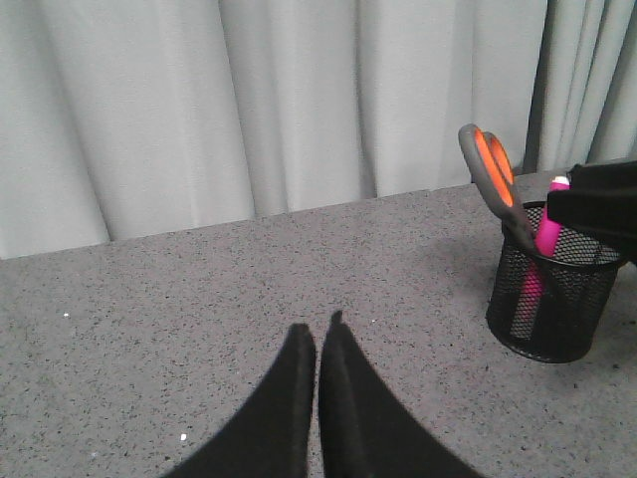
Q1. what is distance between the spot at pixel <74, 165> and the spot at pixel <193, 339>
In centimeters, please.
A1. I get 21.8 cm.

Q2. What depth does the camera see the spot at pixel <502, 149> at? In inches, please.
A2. Close to 15.7 in.

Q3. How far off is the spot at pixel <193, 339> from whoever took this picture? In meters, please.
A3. 0.412 m or so.

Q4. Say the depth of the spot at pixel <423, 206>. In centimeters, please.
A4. Roughly 58.9 cm from the viewpoint.

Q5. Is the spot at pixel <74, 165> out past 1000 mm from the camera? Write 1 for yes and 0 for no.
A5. 0

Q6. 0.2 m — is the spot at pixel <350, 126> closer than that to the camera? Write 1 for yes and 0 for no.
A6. 0

